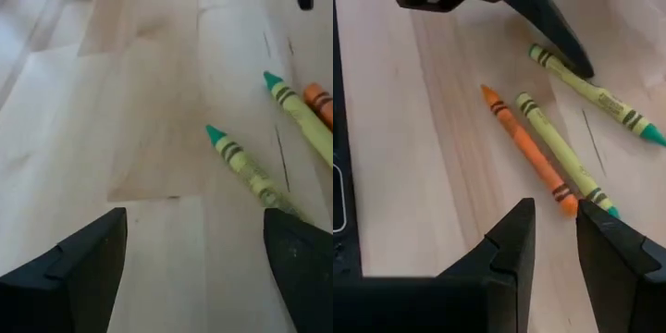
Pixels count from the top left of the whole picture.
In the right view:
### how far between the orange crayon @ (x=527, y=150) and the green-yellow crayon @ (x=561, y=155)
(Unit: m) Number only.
0.018

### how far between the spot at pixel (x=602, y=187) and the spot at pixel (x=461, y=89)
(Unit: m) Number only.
0.105

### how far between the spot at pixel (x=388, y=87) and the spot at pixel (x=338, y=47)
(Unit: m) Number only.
0.066

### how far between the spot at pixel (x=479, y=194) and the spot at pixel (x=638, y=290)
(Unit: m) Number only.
0.118

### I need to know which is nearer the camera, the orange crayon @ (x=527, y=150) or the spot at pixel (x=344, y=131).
orange crayon @ (x=527, y=150)

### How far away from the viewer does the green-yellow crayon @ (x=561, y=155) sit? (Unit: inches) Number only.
6.0

